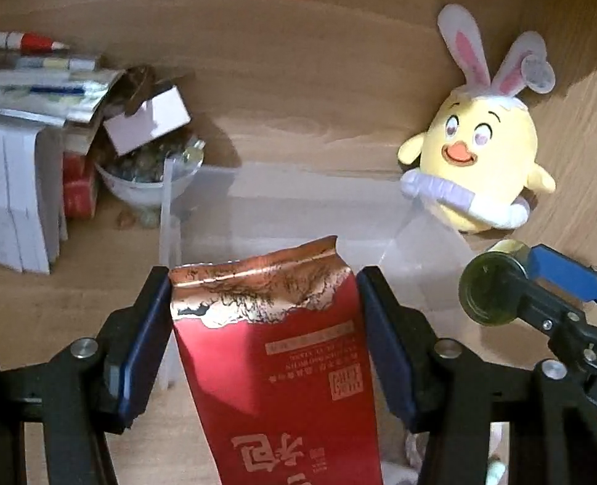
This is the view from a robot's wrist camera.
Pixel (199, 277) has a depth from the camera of 4.2 in.
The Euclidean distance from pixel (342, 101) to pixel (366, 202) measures 5.4 in.
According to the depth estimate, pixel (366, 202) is 14.7 in from the camera.
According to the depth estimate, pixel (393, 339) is 3.6 in from the camera.
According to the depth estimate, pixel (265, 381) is 4.0 in from the camera.
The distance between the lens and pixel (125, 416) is 2.7 in.
